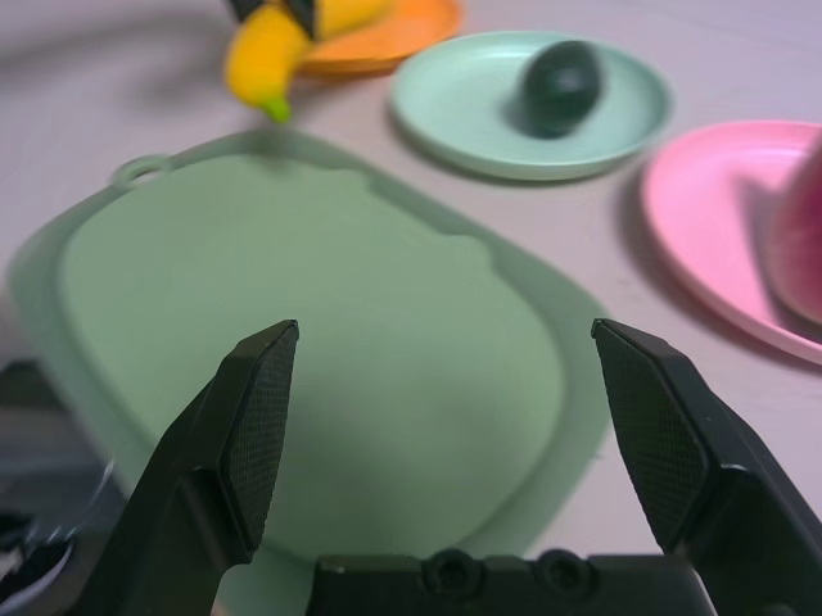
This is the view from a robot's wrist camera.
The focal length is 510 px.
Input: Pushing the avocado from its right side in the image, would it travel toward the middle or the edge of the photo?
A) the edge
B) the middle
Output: B
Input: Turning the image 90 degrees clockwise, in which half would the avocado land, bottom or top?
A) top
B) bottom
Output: B
